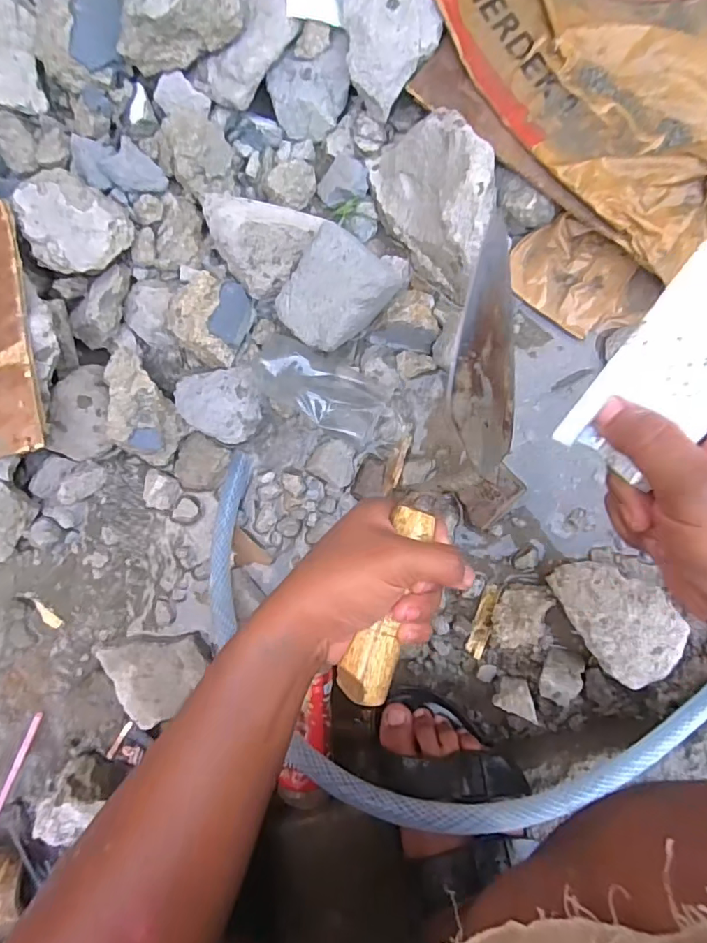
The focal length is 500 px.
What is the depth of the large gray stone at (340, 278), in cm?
46.6
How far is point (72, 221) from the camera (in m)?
0.46
